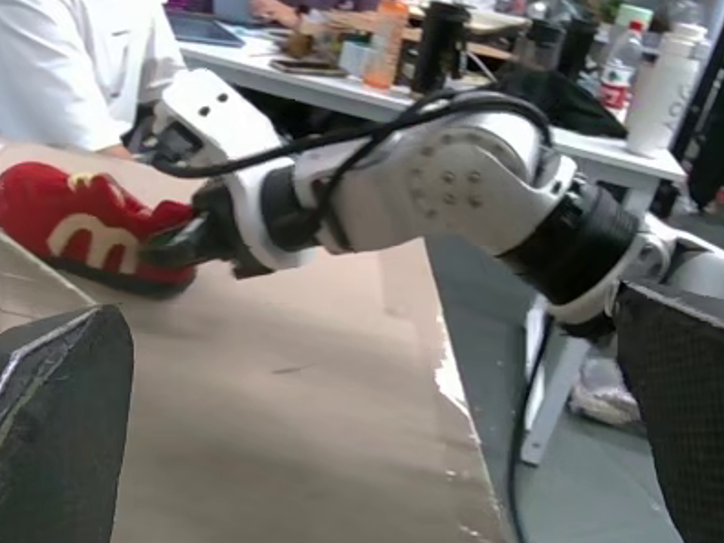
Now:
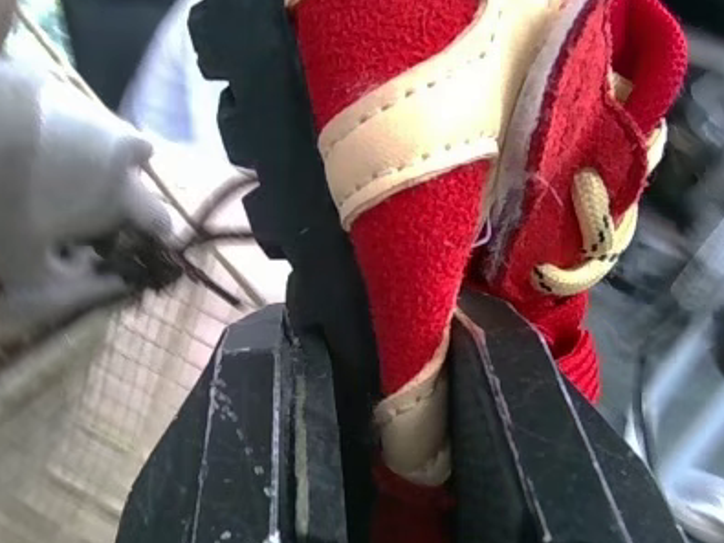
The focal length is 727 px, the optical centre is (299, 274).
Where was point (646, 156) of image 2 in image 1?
moved
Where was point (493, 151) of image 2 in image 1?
moved
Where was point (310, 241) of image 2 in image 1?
moved
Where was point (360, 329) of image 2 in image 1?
moved
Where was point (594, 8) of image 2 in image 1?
moved
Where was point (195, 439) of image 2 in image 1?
on the gripper
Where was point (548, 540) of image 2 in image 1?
on the gripper
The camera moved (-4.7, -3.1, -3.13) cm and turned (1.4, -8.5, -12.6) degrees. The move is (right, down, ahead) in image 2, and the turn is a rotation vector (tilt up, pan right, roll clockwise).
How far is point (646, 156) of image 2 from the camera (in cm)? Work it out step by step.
In image 1: it moved, so can't triangulate
Depth by eye ~ 8.9 cm
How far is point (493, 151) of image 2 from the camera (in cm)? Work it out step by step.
In image 1: it moved, so can't triangulate
Depth by eye ~ 7.1 cm
